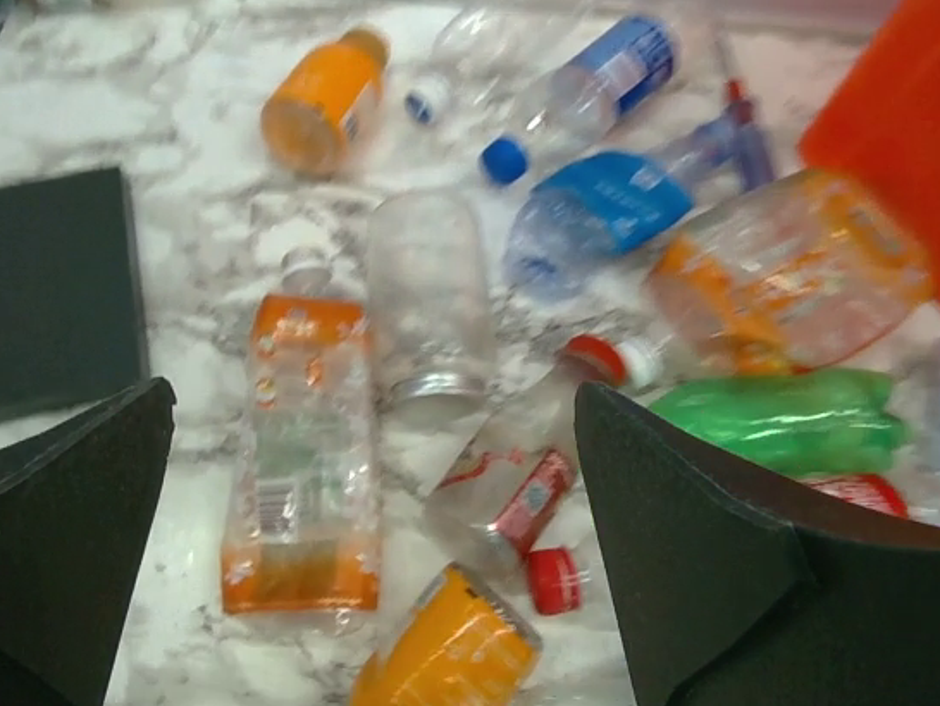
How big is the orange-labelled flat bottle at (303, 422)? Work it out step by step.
True span ~ 20.1 cm
Edge pixels: (298, 612), (309, 248)
Span in pixels = sqrt((309 - 298)**2 + (612 - 248)**2) = 364 px
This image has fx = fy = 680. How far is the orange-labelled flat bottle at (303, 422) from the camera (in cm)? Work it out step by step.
Distance from the camera = focal length * true span / span in pixels = 680 * 20.1 / 364 = 37.5 cm
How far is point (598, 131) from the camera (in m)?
0.480
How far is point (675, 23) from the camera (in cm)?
55.8
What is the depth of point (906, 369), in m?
0.441
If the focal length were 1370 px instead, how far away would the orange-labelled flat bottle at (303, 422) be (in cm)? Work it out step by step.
Distance from the camera = focal length * true span / span in pixels = 1370 * 20.1 / 364 = 75.7 cm
